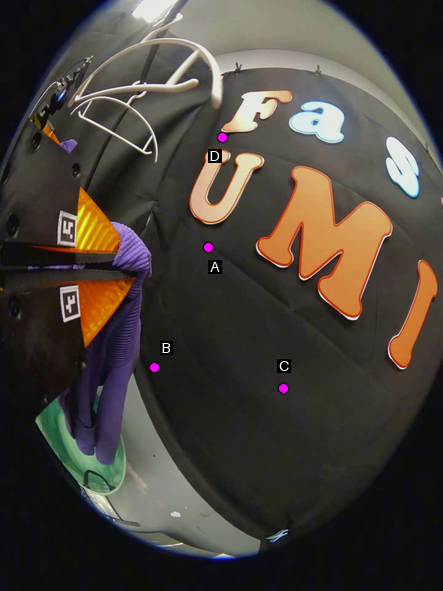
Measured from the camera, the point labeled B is 88.2 centimetres away.
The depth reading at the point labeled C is 50.8 centimetres.
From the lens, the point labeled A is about 67.7 centimetres away.
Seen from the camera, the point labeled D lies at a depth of 63.8 centimetres.
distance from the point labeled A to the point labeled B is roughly 65.4 centimetres
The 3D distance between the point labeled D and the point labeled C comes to 96.5 centimetres.
